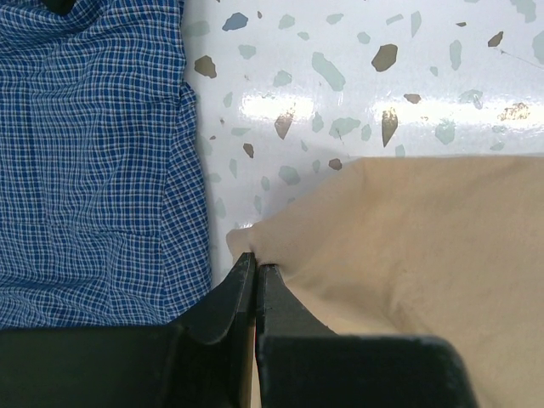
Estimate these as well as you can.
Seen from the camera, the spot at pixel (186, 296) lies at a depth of 26.3cm.
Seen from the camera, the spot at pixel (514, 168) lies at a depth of 21.9cm.
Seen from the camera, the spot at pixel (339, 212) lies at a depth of 22.7cm.
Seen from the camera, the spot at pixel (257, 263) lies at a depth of 13.0cm.
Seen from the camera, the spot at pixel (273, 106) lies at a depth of 24.7cm.
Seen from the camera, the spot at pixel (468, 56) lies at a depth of 21.2cm.
